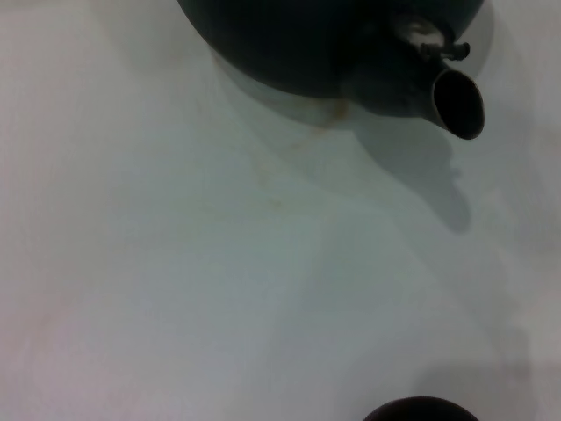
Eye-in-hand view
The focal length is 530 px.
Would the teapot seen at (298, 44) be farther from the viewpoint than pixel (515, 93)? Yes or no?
No
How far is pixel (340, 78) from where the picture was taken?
18.8 cm
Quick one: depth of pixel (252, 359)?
20.1 cm
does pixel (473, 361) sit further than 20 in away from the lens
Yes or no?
No
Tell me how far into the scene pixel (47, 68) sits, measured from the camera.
23.5 cm
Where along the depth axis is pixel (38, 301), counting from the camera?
20.3 cm
